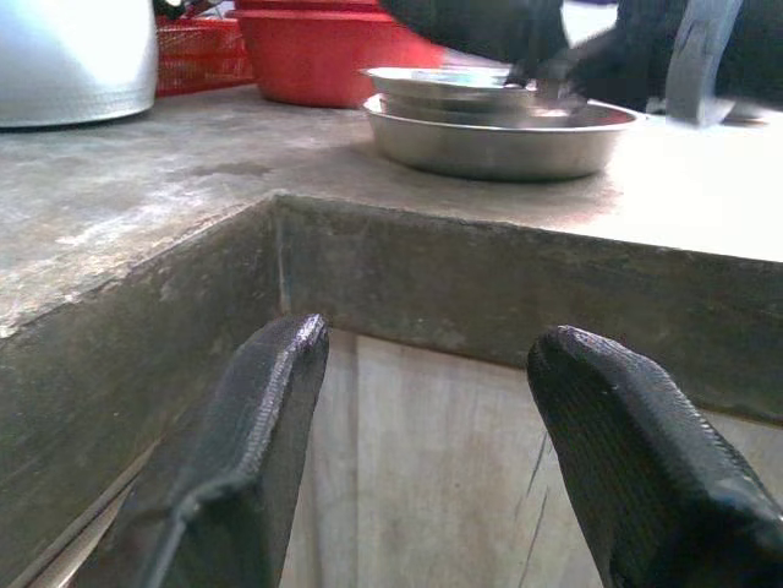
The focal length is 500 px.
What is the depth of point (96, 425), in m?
0.17
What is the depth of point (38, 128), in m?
0.40
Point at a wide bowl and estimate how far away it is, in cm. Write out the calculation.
Location: (474, 152)
Edge pixels: (375, 136), (615, 143)
Size in the image = sqrt((615 - 375)^2 + (143 - 136)^2) = 240 px
Actual size: about 14.5 cm
Depth = focal length * actual size / size in the image = 500 * 14.5 / 240 = 30.2 cm
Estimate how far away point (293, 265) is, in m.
0.28
